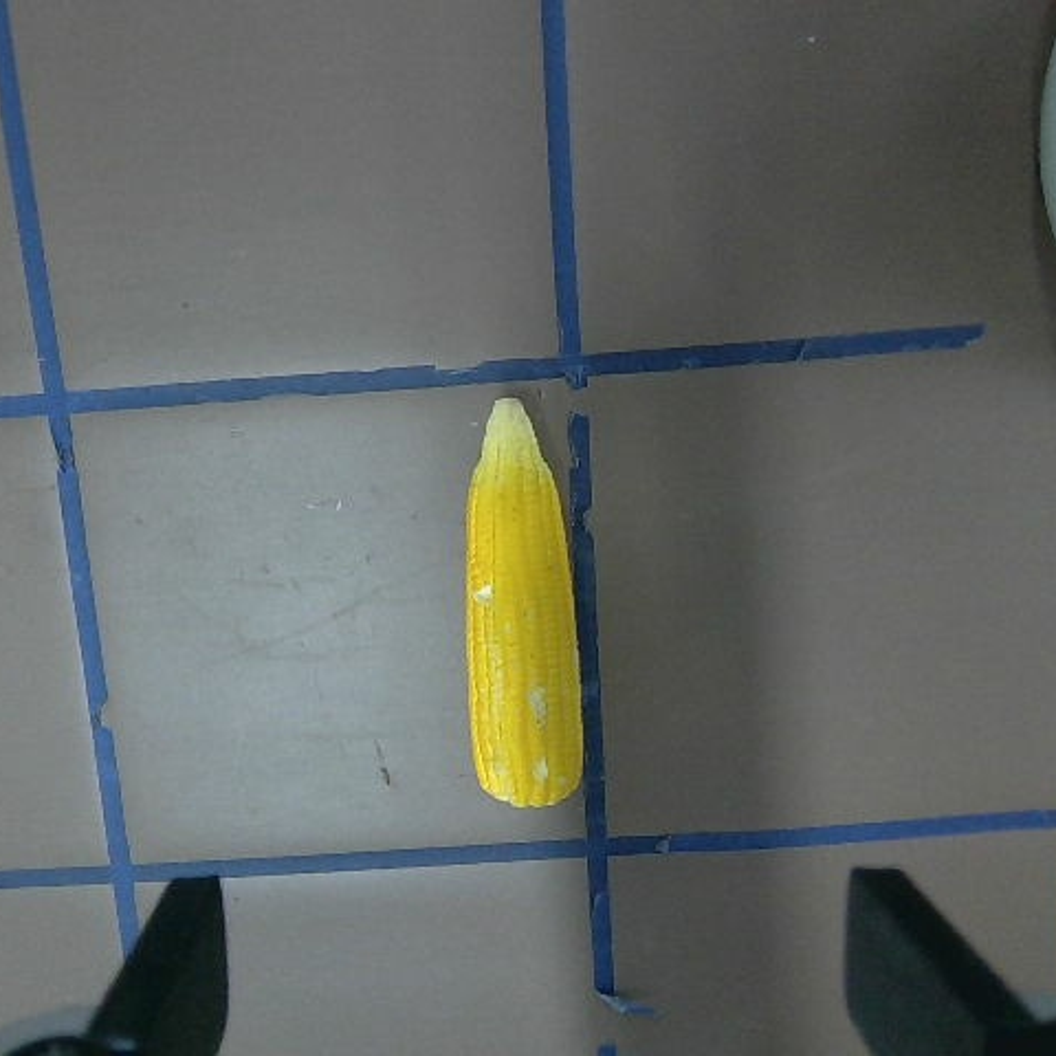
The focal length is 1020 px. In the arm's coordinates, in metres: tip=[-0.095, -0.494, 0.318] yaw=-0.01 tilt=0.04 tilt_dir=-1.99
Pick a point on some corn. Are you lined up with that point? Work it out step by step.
Corn: pixel (522, 650)
Going straight down, the gripper lands at: (491, 570)
Gap right in the picture ≈ 0.012 m
Gap up in the picture ≈ -0.034 m
Picture right, in the arm's axes = (cos(yaw), sin(yaw)) = (cos(-0.01), sin(-0.01)) = (1.000, -0.010)
Picture up, in the arm's axes = (-sin(yaw), cos(yaw)) = (0.010, 1.000)
Move = gap right · picture right + gap up · picture up = 0.012 · (1.000, -0.010) + (-0.034) · (0.010, 1.000) = (0.012, -0.034) m
Goal = tip + move = (-0.095, -0.494) + (0.012, -0.034) = (-0.083, -0.528) m
Length of the move = √(0.012² + (-0.034)²) = 0.036 m
Lined up (within 0.02 m)? 0.036 ≥ 0.02, so no
